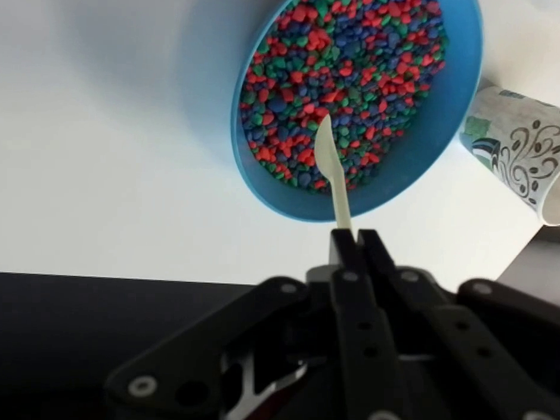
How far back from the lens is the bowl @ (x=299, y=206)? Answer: 306 mm
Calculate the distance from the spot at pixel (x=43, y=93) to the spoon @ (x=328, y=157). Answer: 169 mm
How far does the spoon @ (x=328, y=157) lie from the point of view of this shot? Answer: 232 mm
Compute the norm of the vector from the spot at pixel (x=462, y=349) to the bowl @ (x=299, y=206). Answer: 219 mm
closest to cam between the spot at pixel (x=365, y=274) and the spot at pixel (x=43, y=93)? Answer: the spot at pixel (x=365, y=274)
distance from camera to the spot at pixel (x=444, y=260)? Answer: 556 mm
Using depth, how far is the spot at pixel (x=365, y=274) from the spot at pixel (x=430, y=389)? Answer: 46 mm
